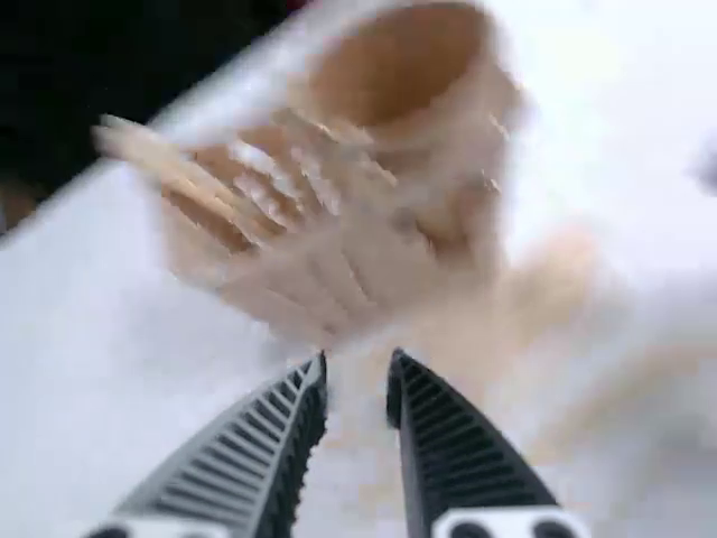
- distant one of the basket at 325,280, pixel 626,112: pixel 626,112
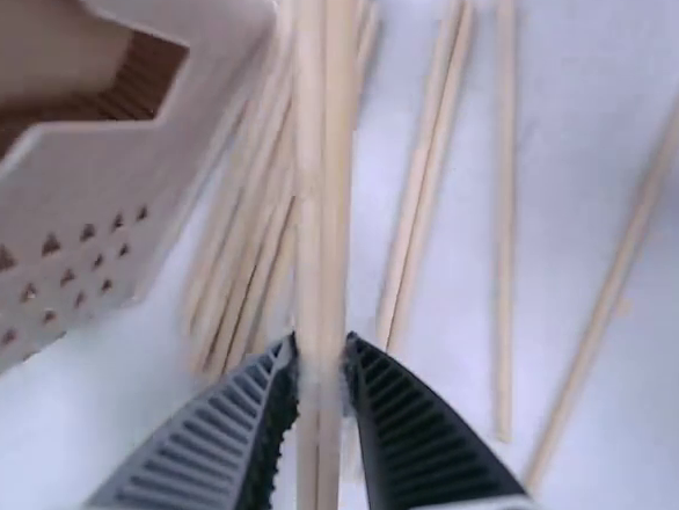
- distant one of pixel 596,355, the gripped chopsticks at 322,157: pixel 596,355
